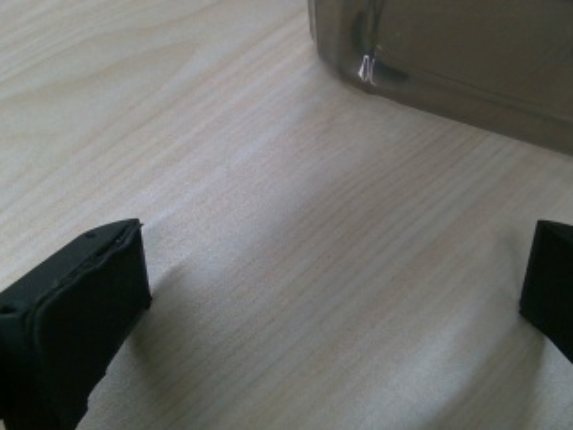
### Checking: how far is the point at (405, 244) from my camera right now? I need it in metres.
I'd say 0.106 metres.

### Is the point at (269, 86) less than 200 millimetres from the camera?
Yes.

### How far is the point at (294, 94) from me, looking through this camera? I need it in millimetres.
Maybe 130 millimetres.

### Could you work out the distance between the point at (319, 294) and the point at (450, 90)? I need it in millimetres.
82 millimetres or so.

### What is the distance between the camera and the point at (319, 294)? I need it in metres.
The point at (319, 294) sits about 0.102 metres away.

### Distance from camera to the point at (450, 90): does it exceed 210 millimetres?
No.

